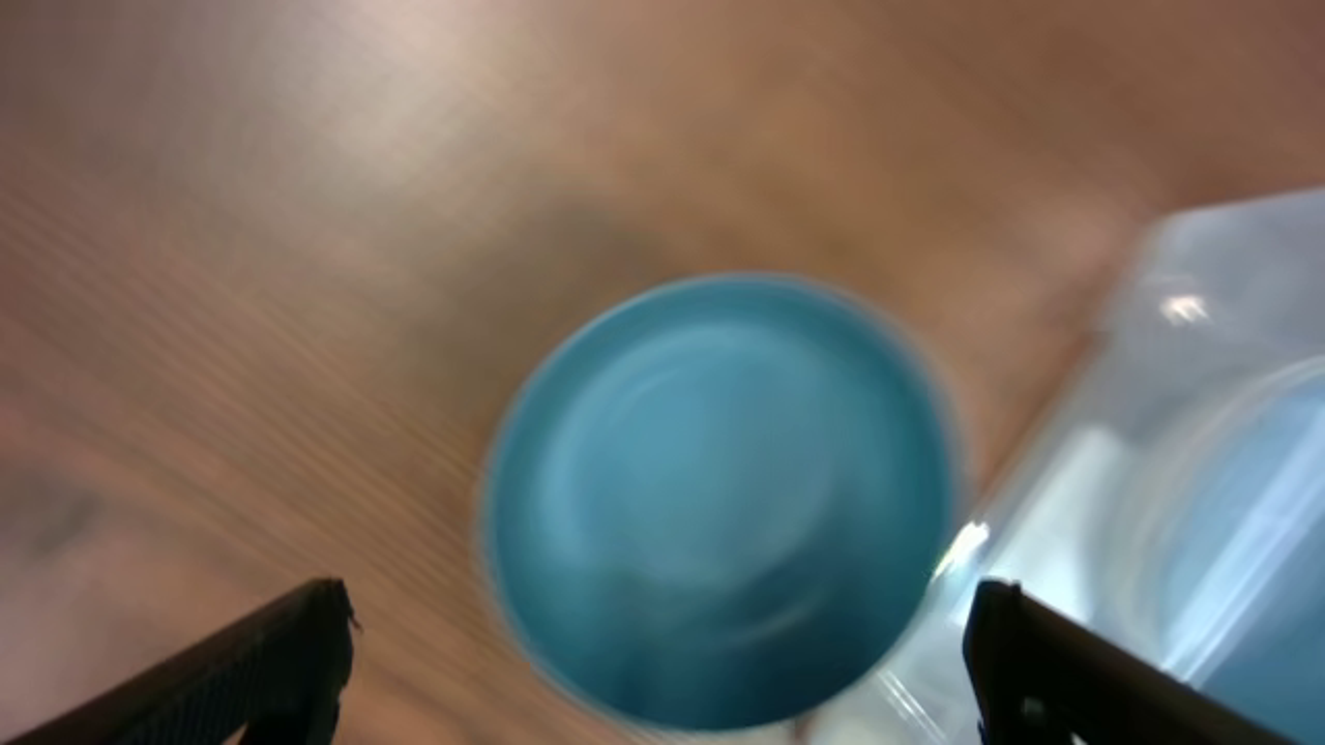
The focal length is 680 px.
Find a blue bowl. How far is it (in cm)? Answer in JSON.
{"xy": [719, 497], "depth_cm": 32.5}
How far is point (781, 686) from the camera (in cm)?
32.1
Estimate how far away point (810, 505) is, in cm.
33.1
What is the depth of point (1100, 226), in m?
0.326
